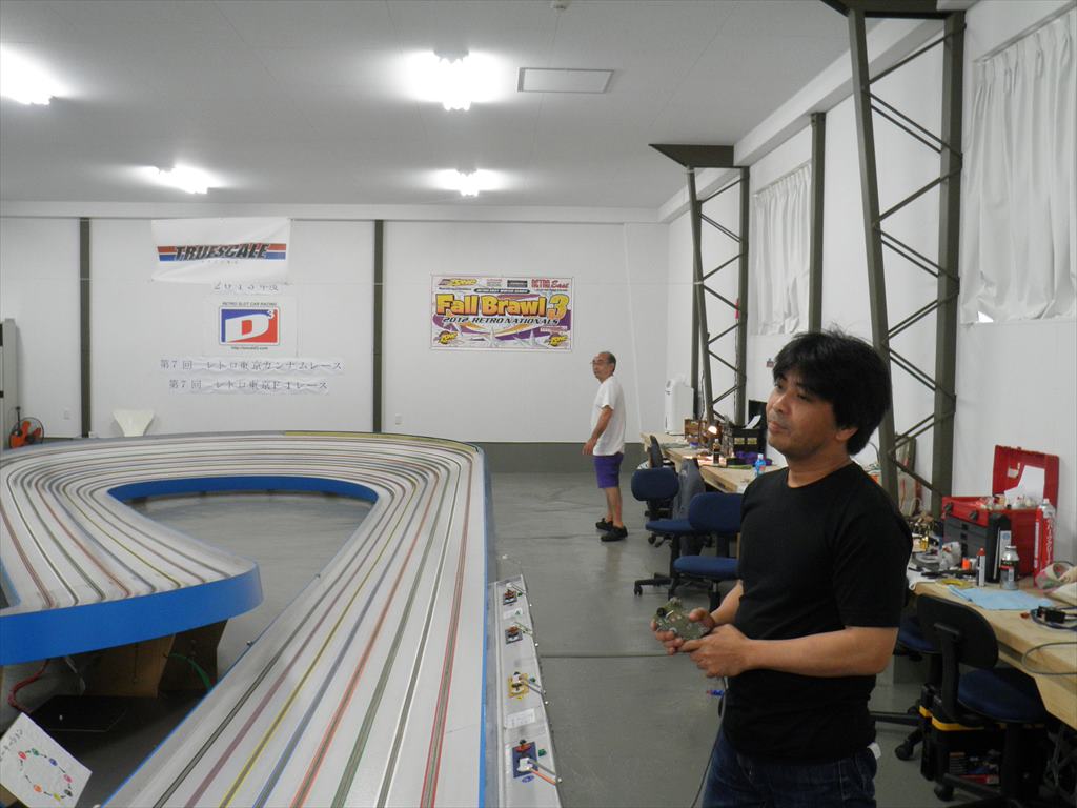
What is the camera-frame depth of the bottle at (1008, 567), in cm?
393.4
